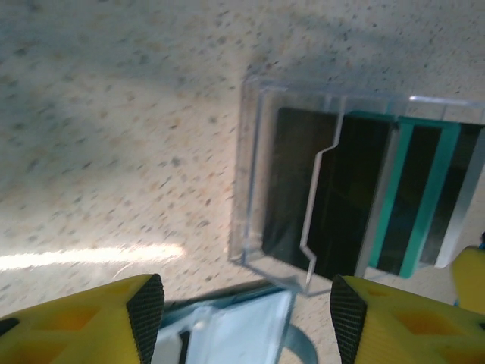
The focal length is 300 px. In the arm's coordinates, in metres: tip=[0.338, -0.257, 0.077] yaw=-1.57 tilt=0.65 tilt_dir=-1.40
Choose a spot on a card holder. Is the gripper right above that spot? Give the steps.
Card holder: pixel (235, 334)
Going straight down, the gripper lands at: (167, 214)
Gap right in the image ≈ 0.033 m
Gap up in the image ≈ -0.092 m
Image right, in the arm's axes = (cos(yaw), sin(yaw)) = (cos(-1.57), sin(-1.57)) = (0.001, -1.000)
Image up, in the arm's axes = (-sin(yaw), cos(yaw)) = (1.000, 0.001)
Move = gap right * image right + gap up * image up = 0.033 * (0.001, -1.000) + (-0.092) * (1.000, 0.001) = (-0.092, -0.033) m
Target = tip + move = (0.338, -0.257) + (-0.092, -0.033) = (0.246, -0.290) m
Distance to move = sqrt((-0.092)^2 + (-0.033)^2) = 0.098 m
Lined up (within 0.02 m)? 0.098 >= 0.02, so no
